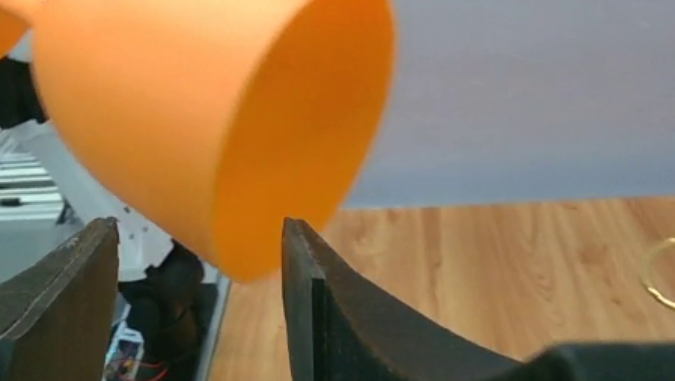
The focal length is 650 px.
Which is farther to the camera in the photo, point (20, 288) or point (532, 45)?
point (532, 45)

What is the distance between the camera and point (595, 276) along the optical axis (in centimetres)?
79.2

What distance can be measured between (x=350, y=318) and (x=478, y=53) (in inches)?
31.33

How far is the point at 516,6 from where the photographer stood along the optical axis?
80.1cm

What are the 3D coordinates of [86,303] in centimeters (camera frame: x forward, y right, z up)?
(10.5, -4.2, -1.9)

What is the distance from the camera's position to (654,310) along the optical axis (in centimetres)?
74.8

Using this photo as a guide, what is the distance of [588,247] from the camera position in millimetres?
828

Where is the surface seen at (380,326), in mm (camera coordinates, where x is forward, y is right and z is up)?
(87, 5, -17)

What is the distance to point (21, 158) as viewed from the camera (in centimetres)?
112.5

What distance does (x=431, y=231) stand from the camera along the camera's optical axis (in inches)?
34.58

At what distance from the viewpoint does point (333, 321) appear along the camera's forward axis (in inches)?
3.47

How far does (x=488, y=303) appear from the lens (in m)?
0.772

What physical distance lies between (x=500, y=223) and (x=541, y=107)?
0.522 ft

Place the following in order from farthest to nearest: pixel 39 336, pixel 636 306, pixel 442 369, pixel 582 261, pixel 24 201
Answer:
pixel 24 201, pixel 582 261, pixel 636 306, pixel 39 336, pixel 442 369

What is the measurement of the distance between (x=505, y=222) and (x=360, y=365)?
32.91 inches

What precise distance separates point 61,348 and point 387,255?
766mm

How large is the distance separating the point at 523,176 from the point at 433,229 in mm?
168

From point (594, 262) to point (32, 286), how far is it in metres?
0.793

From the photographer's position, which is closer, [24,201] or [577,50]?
[577,50]

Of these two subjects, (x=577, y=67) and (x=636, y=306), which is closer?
(x=636, y=306)

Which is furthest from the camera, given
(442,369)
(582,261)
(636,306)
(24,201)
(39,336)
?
(24,201)

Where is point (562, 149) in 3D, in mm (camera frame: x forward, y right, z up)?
(923, 293, 57)

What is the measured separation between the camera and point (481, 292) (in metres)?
0.786
